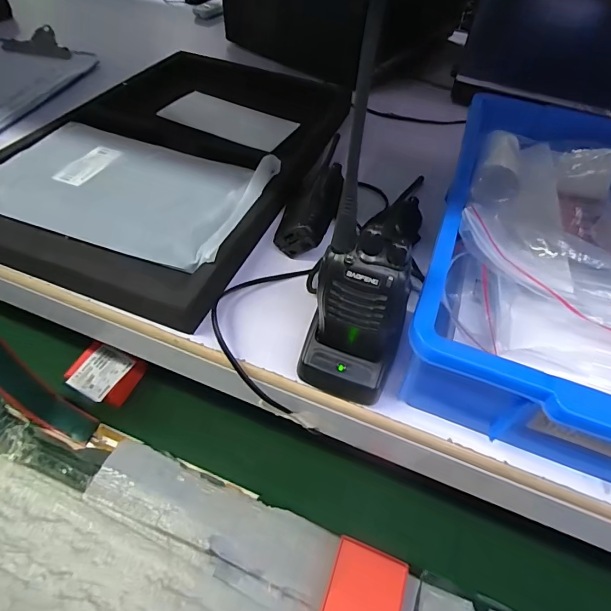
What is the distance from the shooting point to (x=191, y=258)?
1.125 feet

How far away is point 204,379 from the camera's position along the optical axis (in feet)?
2.711

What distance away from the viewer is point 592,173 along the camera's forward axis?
1.172ft

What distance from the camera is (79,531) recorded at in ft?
2.026

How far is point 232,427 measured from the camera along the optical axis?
0.858 meters

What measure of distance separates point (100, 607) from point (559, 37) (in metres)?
1.157

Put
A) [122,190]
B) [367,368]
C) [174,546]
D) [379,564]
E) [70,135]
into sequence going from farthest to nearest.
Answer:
[174,546], [379,564], [70,135], [122,190], [367,368]

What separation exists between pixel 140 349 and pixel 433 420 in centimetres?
58.0

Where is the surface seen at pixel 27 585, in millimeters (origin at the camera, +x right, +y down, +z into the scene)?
(-358, 356, 582)

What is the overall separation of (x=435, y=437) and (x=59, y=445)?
0.643 m

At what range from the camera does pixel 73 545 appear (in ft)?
2.001

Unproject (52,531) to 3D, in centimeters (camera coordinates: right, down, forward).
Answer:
(-34.8, 30.8, 61.4)

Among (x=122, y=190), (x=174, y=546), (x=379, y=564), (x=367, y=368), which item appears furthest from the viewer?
(x=174, y=546)

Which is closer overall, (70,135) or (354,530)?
(70,135)

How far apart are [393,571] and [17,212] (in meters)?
0.600

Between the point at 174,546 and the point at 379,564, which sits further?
the point at 174,546

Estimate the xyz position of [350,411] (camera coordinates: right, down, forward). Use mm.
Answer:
(34, 75, 304)

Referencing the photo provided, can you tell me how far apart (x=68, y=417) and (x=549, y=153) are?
0.770 meters

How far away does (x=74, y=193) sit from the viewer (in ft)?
1.257

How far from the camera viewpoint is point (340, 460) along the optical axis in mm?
872

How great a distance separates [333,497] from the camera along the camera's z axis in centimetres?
86.1

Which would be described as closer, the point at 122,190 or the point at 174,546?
the point at 122,190

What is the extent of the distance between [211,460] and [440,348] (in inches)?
28.52
